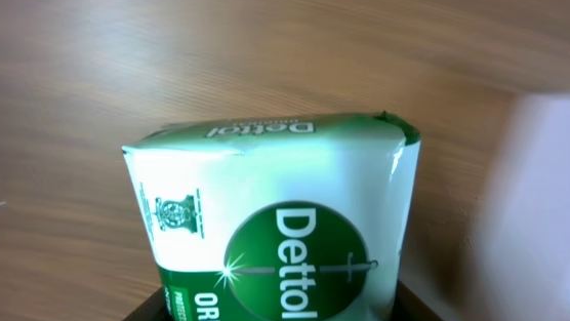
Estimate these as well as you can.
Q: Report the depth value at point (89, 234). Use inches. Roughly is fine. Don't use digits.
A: Ten inches
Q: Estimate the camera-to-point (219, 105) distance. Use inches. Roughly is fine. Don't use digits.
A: Nine inches
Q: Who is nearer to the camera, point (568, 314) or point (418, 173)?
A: Point (568, 314)
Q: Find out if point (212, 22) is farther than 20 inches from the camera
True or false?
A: False
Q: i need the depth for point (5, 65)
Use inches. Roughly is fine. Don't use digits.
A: Nine inches
